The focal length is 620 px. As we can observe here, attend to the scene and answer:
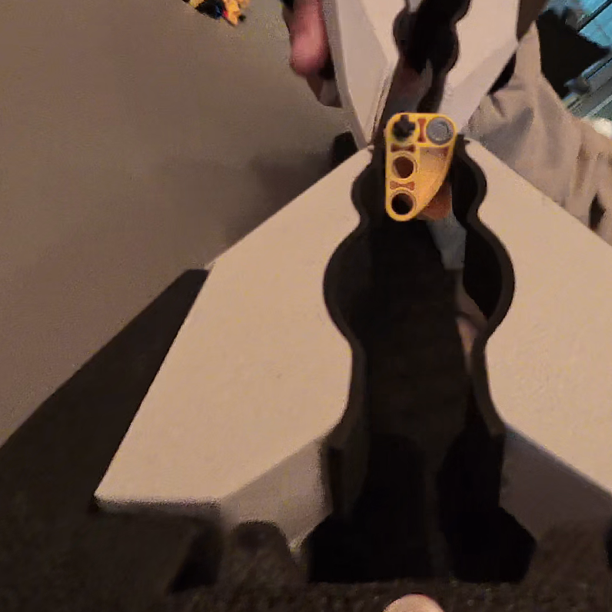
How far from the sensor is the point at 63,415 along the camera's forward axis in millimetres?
82

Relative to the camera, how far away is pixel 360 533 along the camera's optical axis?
0.209 metres

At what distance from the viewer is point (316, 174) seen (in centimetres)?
41.7

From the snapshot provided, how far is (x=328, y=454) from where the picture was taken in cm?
7.3

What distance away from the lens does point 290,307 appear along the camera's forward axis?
0.091 metres

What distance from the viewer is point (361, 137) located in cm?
16.5

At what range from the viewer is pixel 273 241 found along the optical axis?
10.3cm

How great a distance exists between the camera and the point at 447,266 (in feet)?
1.481

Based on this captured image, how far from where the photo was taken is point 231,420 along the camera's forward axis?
0.078m

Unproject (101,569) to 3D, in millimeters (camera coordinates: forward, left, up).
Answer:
(67, 18, -23)
